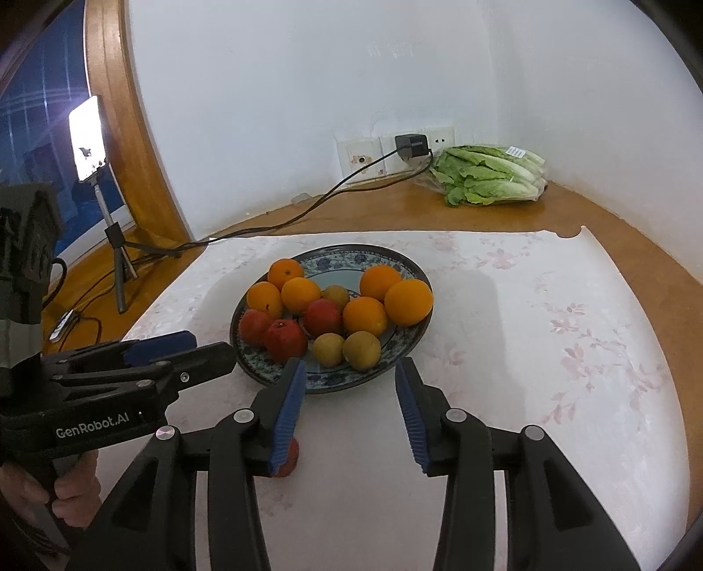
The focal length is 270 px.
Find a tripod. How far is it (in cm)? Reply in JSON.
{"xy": [123, 264], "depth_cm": 36.6}
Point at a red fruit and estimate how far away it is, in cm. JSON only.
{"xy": [284, 340], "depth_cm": 18.4}
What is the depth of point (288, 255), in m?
0.34
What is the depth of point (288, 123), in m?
0.42
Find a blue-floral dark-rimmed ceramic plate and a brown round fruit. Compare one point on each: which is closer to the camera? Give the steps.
Blue-floral dark-rimmed ceramic plate: at (340, 264), depth ≈ 28.6 cm
Brown round fruit: at (328, 345), depth ≈ 18.4 cm
Depths: 18.4 < 28.6
Closer to the camera: brown round fruit
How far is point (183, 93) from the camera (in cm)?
31.2
